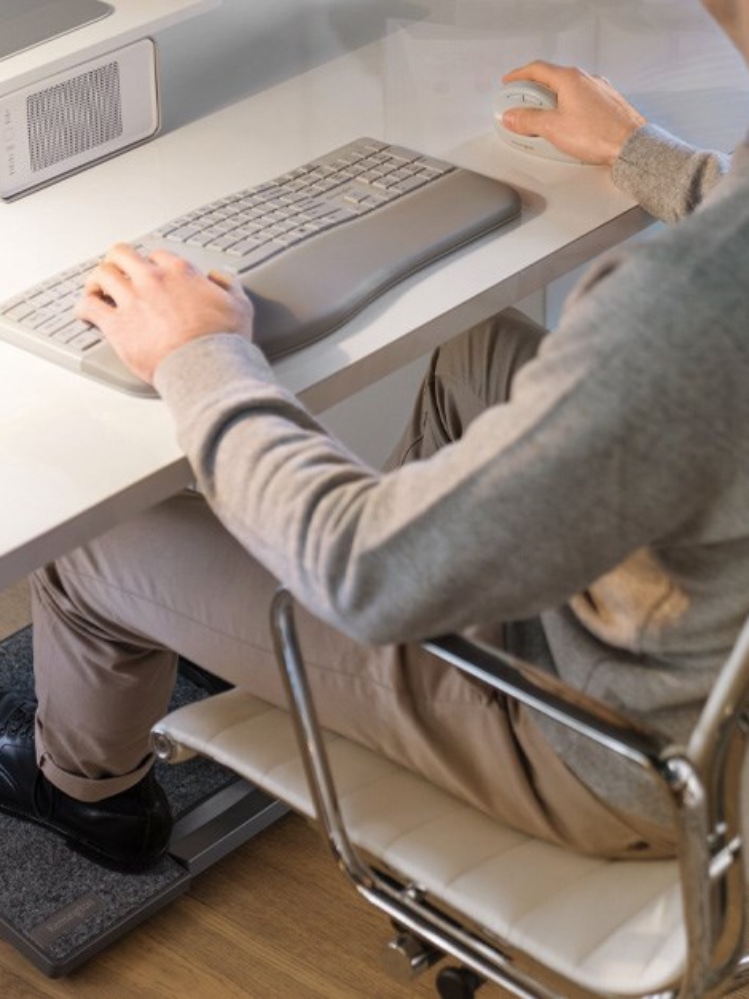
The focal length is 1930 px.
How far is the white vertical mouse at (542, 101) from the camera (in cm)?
183.5
